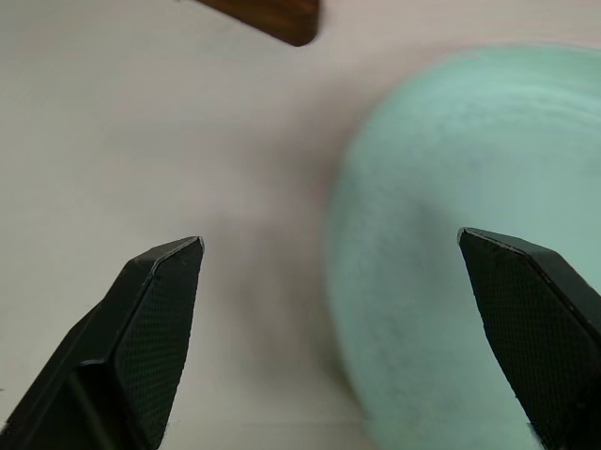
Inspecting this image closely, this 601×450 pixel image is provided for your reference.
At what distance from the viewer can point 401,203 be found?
0.150 metres

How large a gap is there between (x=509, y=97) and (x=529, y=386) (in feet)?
0.469

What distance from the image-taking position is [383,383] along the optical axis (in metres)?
0.126

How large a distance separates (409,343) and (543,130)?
0.385 feet

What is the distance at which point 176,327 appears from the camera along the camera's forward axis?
8.1 cm

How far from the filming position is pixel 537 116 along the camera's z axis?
168 millimetres

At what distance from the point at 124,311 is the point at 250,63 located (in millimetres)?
152

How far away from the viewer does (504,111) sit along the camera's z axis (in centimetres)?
16.7

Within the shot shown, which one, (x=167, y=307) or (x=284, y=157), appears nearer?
(x=167, y=307)

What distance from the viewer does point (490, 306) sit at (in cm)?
8.6

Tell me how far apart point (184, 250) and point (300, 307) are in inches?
2.33

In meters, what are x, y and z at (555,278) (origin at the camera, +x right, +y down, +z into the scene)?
(0.048, 0.010, 0.068)

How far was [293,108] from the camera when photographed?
0.554ft

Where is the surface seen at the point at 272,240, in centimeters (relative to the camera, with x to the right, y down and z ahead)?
(-0.9, 0.6, 14.4)

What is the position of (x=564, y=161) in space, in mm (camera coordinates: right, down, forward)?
(119, -28, 162)

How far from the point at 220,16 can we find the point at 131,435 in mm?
195

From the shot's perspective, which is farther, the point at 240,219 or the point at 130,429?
the point at 240,219

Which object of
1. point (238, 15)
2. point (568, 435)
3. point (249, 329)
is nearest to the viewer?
point (568, 435)

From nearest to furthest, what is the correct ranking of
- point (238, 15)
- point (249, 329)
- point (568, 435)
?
1. point (568, 435)
2. point (249, 329)
3. point (238, 15)

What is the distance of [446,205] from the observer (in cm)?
15.0

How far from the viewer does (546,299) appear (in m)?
0.067

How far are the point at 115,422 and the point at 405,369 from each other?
9.6cm
